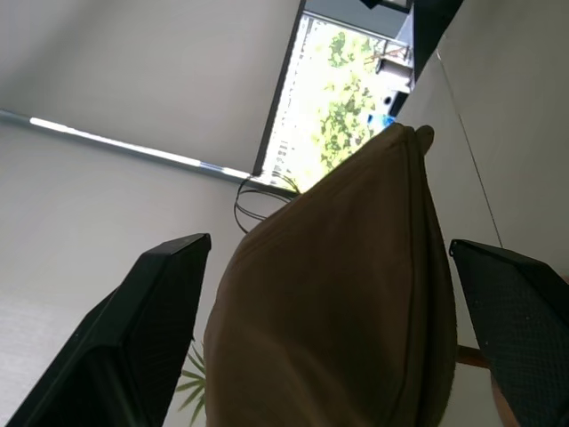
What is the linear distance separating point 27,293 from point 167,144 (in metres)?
0.534

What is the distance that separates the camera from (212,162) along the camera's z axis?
1.070 meters

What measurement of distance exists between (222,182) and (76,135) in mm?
427

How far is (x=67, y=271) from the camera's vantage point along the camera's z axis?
2.697ft

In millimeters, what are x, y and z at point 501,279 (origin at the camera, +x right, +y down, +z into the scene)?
(49, 15, 79)

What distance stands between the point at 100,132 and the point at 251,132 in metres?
0.454

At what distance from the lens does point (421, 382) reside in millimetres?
90

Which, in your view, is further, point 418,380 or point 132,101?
point 132,101

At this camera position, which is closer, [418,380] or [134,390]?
[134,390]

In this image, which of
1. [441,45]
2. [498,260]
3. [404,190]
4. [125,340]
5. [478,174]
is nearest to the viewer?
[125,340]

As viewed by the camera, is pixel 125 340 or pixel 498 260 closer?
pixel 125 340

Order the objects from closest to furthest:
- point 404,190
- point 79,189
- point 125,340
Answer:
point 125,340 < point 404,190 < point 79,189

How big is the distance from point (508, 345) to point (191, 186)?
3.166 ft

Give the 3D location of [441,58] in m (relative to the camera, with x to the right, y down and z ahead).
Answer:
(0.236, -0.238, 0.524)

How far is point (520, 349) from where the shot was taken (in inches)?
2.86

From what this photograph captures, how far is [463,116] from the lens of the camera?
42.4 centimetres

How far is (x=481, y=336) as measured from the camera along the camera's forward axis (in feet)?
0.282

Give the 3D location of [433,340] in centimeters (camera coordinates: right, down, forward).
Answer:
(4.0, 3.4, 9.4)

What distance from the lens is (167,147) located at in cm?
106.0

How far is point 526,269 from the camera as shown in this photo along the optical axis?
0.242ft

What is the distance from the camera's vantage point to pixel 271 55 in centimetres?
124.4

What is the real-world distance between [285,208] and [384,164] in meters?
0.043

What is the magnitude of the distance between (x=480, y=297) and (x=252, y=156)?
1050mm
